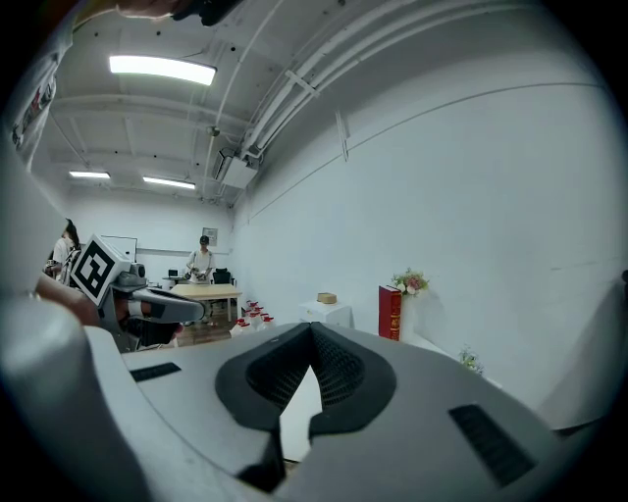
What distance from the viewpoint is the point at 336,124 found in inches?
52.35

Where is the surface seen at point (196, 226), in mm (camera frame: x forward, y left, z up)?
(3845, 3549, 616)

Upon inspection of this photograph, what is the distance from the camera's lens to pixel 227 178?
8.805 ft

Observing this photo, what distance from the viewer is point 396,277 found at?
686 mm

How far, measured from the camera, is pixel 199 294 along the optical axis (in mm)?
1615

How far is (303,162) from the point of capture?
1724 millimetres

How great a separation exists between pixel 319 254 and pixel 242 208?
319.5cm

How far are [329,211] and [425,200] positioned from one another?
798 millimetres

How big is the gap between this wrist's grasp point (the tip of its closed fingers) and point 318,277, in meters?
1.300

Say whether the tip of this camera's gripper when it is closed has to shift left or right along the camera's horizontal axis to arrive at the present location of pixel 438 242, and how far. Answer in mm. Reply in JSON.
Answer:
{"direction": "right", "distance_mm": 696}

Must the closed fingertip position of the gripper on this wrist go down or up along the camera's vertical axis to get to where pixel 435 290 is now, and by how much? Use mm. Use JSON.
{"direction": "down", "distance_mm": 188}

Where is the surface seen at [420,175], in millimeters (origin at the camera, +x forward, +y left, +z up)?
(744, -665, 446)

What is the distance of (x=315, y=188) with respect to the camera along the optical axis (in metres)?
1.516

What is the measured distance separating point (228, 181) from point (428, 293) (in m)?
3.645

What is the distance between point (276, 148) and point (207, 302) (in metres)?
3.449

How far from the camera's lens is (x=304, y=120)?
1.814 m

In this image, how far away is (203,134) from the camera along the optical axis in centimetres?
196.8

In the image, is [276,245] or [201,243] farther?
[201,243]

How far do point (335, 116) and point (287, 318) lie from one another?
2491 mm

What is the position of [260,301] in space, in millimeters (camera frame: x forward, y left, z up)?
(2454, 922, -964)

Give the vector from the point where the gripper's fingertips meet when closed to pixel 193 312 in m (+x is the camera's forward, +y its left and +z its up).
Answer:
(0.057, 0.159, -0.038)

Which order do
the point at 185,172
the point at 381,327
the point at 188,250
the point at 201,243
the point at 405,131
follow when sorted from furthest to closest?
the point at 188,250 → the point at 185,172 → the point at 201,243 → the point at 405,131 → the point at 381,327

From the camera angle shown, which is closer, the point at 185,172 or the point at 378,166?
the point at 378,166

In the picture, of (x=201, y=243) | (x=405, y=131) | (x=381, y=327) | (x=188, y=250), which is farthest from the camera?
(x=188, y=250)

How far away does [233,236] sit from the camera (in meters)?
4.353

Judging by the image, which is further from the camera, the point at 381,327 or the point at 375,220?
the point at 375,220

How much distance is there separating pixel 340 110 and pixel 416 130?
100.0 cm
